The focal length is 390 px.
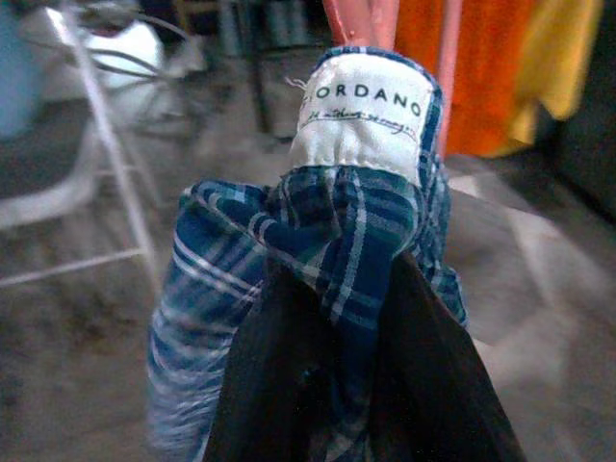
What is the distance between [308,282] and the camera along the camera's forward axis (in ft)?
0.20

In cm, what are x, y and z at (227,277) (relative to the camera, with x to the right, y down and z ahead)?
(-2.0, 1.2, 9.4)

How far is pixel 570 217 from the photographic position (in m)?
1.02

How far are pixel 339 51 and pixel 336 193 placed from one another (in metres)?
0.04

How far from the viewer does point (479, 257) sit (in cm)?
93.4

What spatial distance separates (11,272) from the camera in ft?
3.05

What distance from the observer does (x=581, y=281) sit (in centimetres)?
89.5

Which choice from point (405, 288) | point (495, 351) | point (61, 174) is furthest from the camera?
point (495, 351)

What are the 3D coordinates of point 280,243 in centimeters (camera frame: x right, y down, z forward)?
(-0.5, 0.2, 6.6)

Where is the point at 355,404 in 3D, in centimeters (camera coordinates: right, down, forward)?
(0.7, 2.9, 6.3)

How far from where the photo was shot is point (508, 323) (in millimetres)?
839

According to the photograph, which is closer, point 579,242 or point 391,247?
point 391,247

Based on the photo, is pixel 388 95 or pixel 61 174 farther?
pixel 61 174

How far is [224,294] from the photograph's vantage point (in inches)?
3.79

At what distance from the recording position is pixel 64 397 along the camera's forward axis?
0.76 m

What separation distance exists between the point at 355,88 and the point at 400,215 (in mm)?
29

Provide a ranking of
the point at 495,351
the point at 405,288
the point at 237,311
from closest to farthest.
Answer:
the point at 405,288, the point at 237,311, the point at 495,351

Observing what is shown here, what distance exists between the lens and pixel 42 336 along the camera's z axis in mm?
829

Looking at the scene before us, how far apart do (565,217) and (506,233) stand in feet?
0.60

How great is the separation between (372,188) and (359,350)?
27 millimetres

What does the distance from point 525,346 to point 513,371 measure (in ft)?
0.20

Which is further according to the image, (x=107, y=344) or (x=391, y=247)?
(x=107, y=344)
